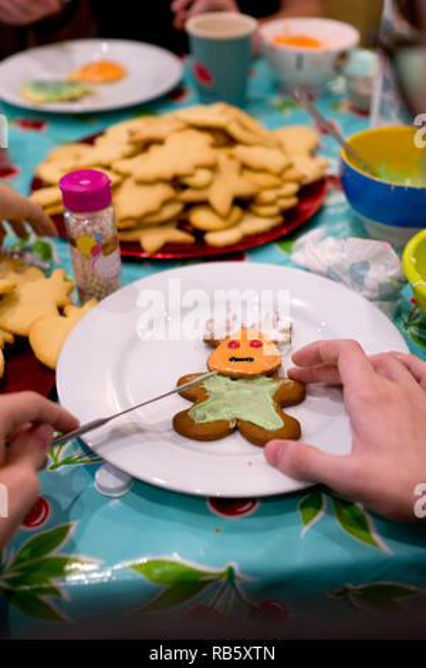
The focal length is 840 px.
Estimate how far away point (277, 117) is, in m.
1.07
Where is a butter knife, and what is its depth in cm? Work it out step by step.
Location: (124, 412)
Endpoints: (51, 444), (216, 373)
Apparent size = sqrt((216 - 51)^2 + (444 - 373)^2) = 180 px
Physical size: about 12.2 cm
Depth = focal length * physical size / apparent size = 840 * 12.2 / 180 = 56.9 cm
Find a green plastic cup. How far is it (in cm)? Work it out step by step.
Location: (222, 56)
Endpoints: (219, 12), (223, 101)
Apparent size = sqrt((223 - 219)^2 + (101 - 12)^2) = 89 px
Physical size: about 10.9 cm
Depth = focal length * physical size / apparent size = 840 * 10.9 / 89 = 102.9 cm
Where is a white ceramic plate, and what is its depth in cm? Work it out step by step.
Location: (159, 365)
Endpoints: (68, 408), (401, 337)
Apparent size = sqrt((401 - 68)^2 + (408 - 337)^2) = 340 px
Physical size: about 25.5 cm
Depth = focal length * physical size / apparent size = 840 * 25.5 / 340 = 63.0 cm
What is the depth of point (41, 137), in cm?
100.4
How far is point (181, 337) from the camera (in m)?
0.68
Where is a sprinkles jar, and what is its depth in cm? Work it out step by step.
Location: (91, 233)
Endpoints: (83, 169), (100, 299)
Apparent size = sqrt((100 - 83)^2 + (299 - 169)^2) = 131 px
Physical size: about 10.5 cm
Depth = focal length * physical size / apparent size = 840 * 10.5 / 131 = 67.3 cm
